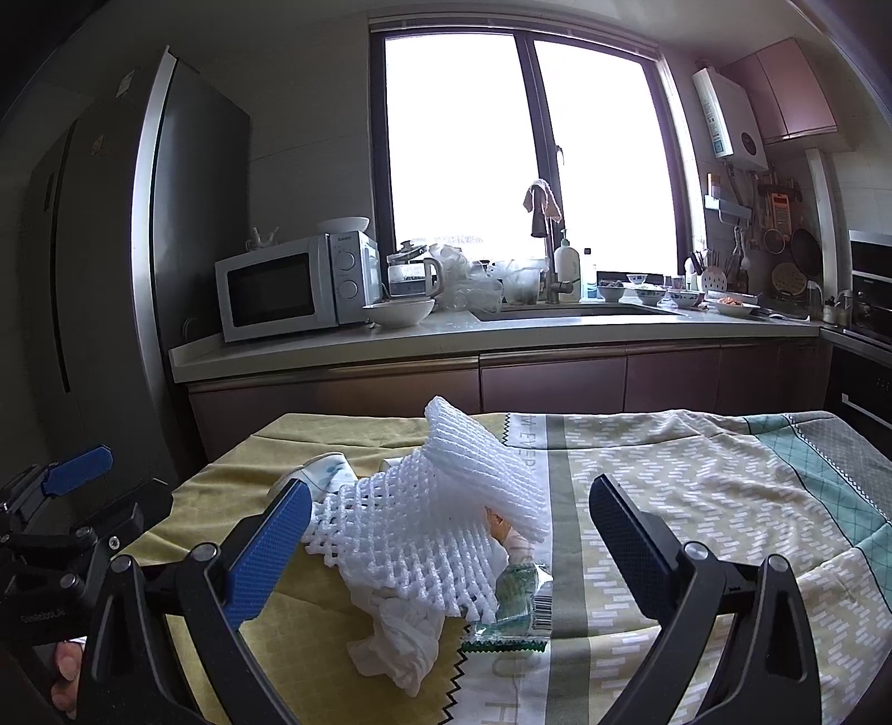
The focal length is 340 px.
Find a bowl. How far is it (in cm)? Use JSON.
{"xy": [398, 312], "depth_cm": 80.4}
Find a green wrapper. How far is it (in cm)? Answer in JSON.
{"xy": [512, 619], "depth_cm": 15.2}
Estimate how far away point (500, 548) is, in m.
0.180
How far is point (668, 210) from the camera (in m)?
1.246
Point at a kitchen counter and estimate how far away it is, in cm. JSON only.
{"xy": [502, 334], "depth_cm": 68.0}
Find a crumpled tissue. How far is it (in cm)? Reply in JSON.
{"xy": [398, 642], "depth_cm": 13.5}
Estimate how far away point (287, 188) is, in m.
1.042
